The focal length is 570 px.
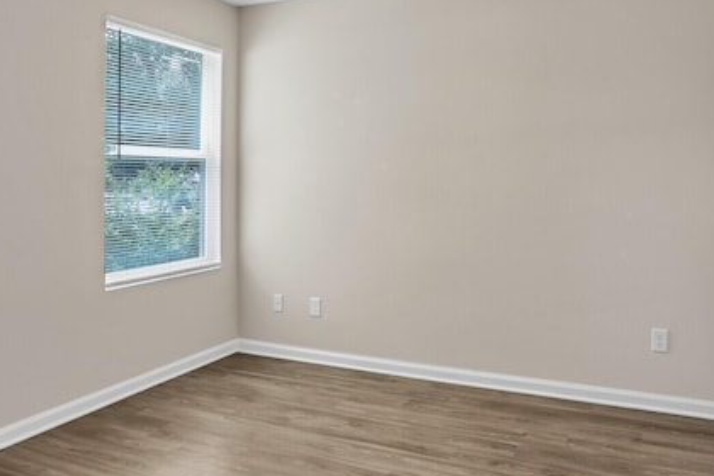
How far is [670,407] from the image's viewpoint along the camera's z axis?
2993 mm

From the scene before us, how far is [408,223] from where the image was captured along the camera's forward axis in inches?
144

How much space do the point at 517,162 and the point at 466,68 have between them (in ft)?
2.17

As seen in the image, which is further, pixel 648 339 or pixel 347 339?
pixel 347 339

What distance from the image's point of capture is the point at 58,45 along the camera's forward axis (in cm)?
305

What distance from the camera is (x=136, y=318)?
3.63 meters

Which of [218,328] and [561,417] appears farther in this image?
[218,328]

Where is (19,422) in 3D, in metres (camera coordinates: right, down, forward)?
(-1.59, 0.87, 3.02)

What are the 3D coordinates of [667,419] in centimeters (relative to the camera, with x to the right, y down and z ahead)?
(164, 96, 292)

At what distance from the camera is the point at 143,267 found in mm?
3769

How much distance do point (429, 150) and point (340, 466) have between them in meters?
1.88

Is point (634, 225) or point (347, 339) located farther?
point (347, 339)

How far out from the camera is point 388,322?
12.4 ft

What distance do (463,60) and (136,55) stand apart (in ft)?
6.47

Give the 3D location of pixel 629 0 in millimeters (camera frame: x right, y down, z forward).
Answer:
(1495, -1299, 2890)

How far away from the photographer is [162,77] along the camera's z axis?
12.3 feet

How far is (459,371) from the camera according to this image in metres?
3.56

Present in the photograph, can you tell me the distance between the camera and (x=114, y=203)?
138 inches

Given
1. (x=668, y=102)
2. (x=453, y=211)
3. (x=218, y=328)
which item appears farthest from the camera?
(x=218, y=328)

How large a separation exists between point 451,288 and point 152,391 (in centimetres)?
189

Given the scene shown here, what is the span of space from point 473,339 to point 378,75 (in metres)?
1.79

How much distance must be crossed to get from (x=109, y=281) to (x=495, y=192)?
230 cm

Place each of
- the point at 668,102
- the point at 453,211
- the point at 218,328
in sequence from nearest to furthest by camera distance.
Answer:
the point at 668,102 < the point at 453,211 < the point at 218,328
